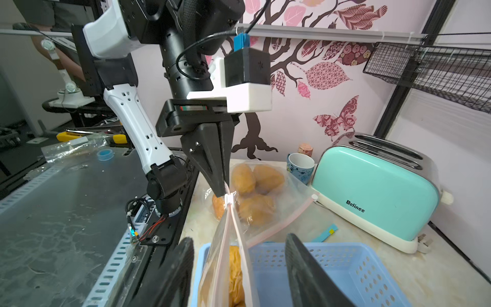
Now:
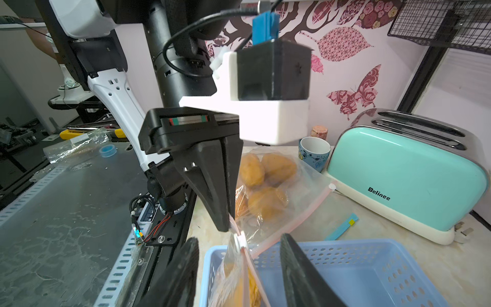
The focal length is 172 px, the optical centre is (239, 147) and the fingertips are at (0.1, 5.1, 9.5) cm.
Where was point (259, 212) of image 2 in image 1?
[249, 214]
